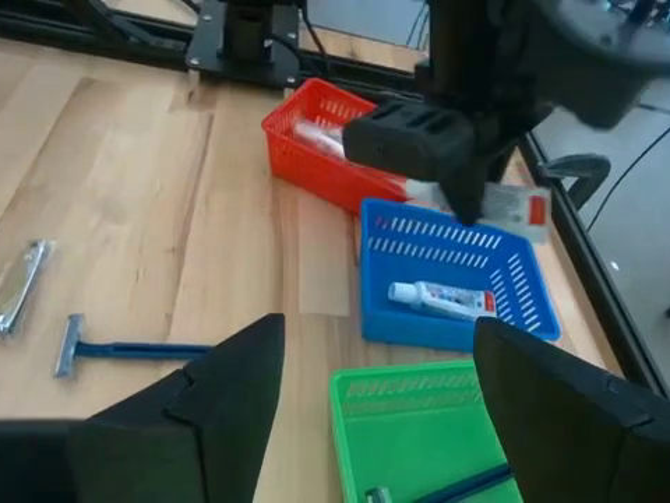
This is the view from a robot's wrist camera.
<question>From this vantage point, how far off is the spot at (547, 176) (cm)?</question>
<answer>approx. 53.1 cm</answer>
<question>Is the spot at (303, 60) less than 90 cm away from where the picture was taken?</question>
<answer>yes</answer>
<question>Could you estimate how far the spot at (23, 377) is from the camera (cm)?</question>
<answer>approx. 28.1 cm</answer>
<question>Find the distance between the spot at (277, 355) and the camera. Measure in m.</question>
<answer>approx. 0.095 m</answer>
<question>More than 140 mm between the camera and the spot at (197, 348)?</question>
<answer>yes</answer>
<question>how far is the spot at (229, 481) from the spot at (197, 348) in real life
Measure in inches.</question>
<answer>approx. 10.0 in</answer>
